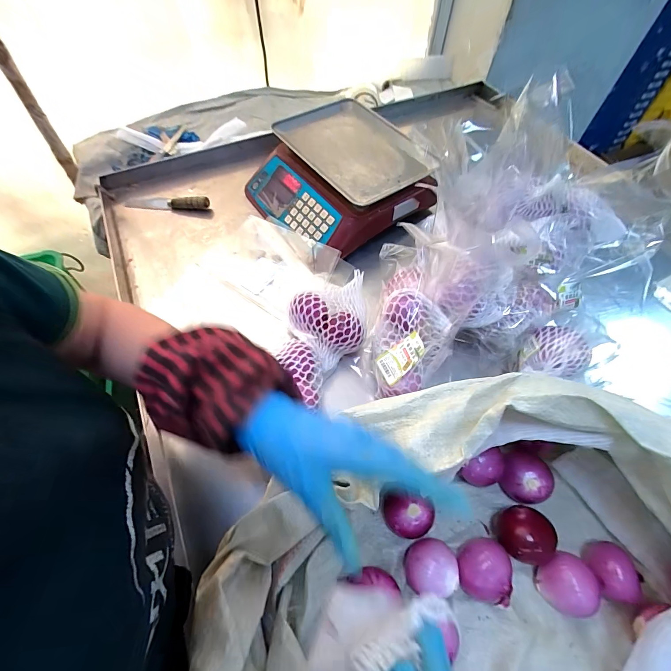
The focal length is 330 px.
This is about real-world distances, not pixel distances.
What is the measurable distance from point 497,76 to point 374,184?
0.863m

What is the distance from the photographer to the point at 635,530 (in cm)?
44.3

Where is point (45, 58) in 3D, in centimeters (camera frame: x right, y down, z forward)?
(-72.2, -69.0, 82.3)

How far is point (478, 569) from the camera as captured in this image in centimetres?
39.8

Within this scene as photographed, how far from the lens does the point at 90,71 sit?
0.932 metres

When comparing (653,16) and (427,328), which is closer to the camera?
(427,328)

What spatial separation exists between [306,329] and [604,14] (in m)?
1.450

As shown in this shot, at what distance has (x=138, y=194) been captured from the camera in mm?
791

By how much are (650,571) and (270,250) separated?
2.534 feet

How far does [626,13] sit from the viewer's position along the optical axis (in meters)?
1.077

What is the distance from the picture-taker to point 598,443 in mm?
345

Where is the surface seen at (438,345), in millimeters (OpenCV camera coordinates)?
(159, 16, 513)

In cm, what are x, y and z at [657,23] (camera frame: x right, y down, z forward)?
(110.1, -106.8, 113.1)

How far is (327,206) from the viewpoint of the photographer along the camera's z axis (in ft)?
2.199

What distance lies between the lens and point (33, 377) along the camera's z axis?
8.16 inches

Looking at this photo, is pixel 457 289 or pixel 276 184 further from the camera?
pixel 276 184

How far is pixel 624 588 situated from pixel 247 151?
3.457 feet

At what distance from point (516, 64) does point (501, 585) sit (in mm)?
1433

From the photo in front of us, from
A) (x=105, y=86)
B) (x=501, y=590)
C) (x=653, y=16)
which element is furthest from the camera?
(x=653, y=16)

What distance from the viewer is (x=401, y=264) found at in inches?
23.80

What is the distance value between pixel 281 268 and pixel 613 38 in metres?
1.443

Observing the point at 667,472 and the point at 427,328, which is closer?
the point at 667,472

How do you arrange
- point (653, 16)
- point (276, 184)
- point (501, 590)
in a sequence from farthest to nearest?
point (653, 16), point (276, 184), point (501, 590)
